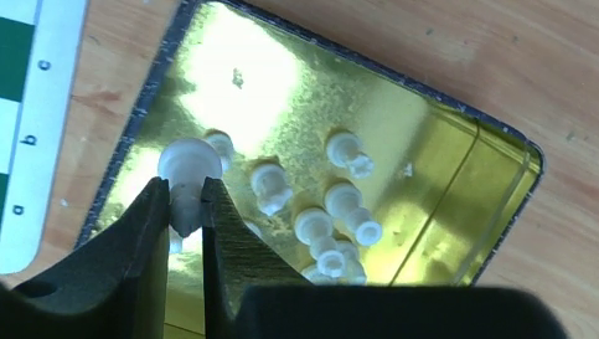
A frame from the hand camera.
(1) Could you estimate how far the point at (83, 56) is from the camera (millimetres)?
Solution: 231 millimetres
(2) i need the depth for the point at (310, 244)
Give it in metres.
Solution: 0.282 metres
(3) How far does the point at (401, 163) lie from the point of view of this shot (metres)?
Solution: 0.288 metres
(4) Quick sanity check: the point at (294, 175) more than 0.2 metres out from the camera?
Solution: Yes
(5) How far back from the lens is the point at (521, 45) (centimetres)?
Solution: 28.5 centimetres
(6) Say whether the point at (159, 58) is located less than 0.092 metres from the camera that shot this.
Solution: No
